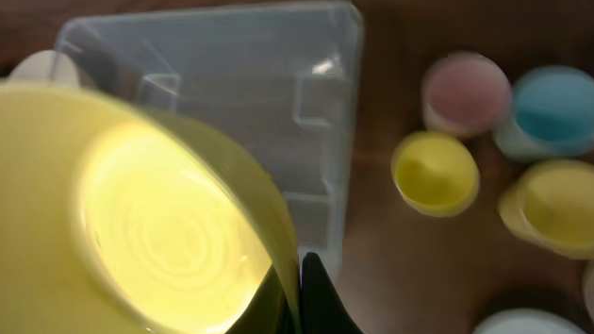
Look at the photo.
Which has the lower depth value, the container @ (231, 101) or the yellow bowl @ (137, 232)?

The yellow bowl

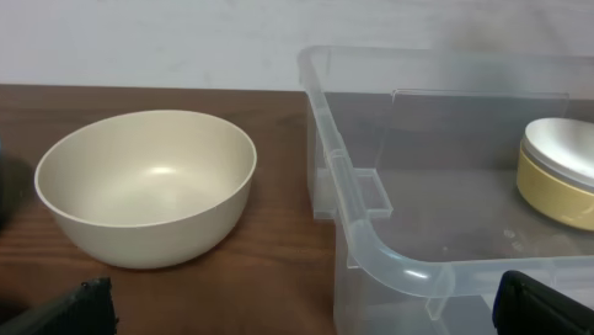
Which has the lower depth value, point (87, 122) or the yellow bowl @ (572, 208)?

The yellow bowl @ (572, 208)

